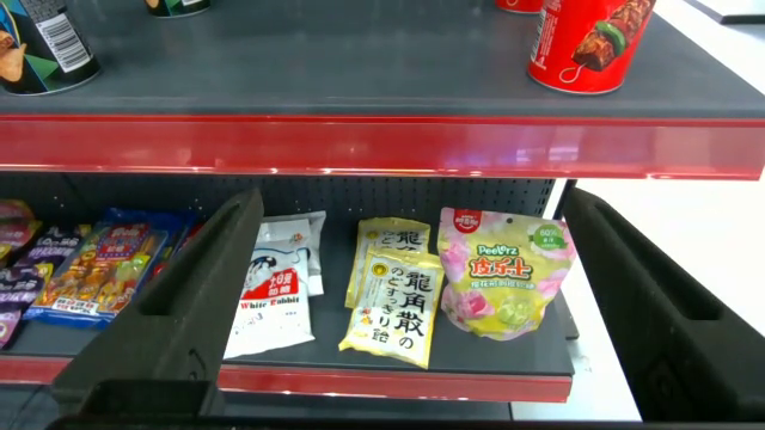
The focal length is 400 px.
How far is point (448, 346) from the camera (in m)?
0.593
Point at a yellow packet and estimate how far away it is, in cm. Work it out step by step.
Location: (402, 278)
Edge pixels: (359, 296), (435, 313)
Apparent span = √((435 − 359)² + (313 − 296)²) = 78 px
Actual span ≈ 12.1 cm
Distance from the camera = focal length × actual span / apparent span = 400 × 12.1 / 78 = 62.1 cm
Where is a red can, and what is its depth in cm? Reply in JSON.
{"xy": [591, 30], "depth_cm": 24.1}
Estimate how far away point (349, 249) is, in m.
0.712
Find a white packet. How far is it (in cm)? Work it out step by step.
Location: (271, 318)
Edge pixels: (264, 241), (269, 348)
Apparent span = √((269 − 264)² + (348 − 241)²) = 107 px
Actual span ≈ 17.6 cm
Distance from the camera = focal length × actual span / apparent span = 400 × 17.6 / 107 = 65.8 cm
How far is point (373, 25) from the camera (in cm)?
37.7
